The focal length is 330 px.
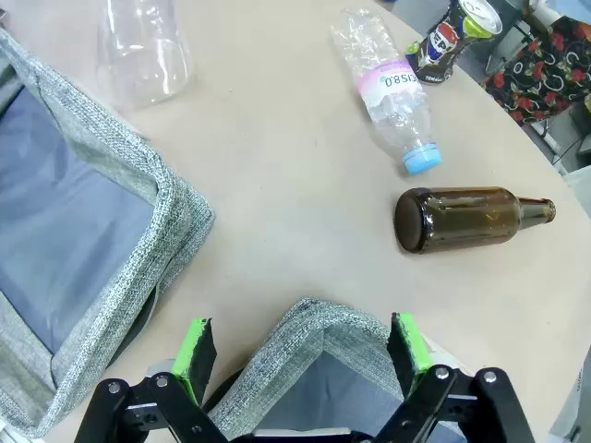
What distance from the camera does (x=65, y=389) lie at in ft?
0.472

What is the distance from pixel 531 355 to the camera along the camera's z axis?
289 millimetres

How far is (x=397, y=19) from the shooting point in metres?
0.327

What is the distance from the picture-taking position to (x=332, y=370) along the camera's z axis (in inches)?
9.82

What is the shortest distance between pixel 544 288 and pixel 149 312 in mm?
402

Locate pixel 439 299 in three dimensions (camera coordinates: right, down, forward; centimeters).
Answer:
(13.2, 6.5, 28.0)

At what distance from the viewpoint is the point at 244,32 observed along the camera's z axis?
293 millimetres

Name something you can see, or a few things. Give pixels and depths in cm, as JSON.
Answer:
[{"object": "can", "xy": [452, 38], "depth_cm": 24.3}]

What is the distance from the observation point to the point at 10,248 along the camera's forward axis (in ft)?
0.736

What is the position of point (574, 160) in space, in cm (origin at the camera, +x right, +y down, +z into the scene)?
(169.9, -41.7, 146.9)

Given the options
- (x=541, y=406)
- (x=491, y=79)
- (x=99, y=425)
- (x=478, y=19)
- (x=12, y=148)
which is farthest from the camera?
(x=491, y=79)

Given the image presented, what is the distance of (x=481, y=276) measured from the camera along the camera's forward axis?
0.291 metres

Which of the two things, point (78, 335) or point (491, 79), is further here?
point (491, 79)

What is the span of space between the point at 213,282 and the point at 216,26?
253mm

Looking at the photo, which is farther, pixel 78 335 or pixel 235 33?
pixel 235 33

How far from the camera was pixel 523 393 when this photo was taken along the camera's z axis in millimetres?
281

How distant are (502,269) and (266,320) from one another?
0.244 metres

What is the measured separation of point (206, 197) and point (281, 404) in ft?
0.584
